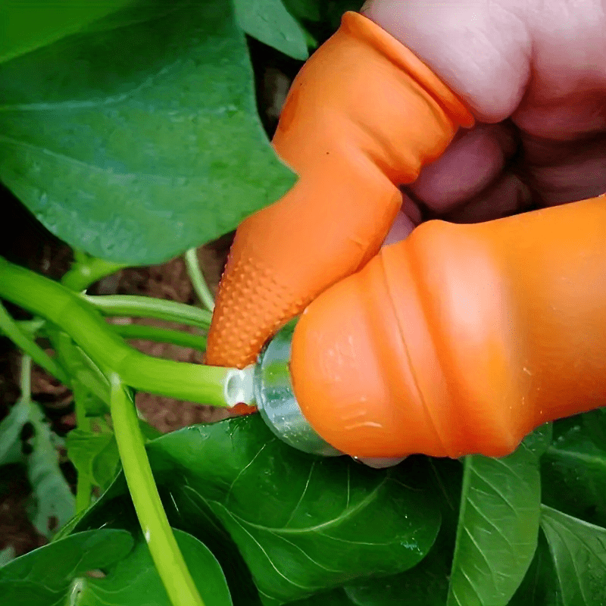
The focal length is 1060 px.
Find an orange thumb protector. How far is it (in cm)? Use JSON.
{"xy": [336, 185], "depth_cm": 15.4}
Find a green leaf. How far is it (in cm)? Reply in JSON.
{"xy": [47, 480], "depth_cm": 23.0}
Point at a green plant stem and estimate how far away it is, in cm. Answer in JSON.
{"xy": [151, 308], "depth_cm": 21.0}
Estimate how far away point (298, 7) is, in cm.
21.4
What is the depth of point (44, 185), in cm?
16.0
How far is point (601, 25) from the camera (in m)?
0.155
